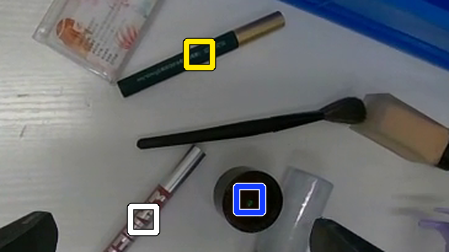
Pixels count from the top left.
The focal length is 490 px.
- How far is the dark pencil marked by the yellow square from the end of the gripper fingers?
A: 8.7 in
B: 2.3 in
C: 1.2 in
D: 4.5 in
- A
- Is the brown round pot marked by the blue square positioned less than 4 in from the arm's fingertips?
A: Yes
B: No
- B
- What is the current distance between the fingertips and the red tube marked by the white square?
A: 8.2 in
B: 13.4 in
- A
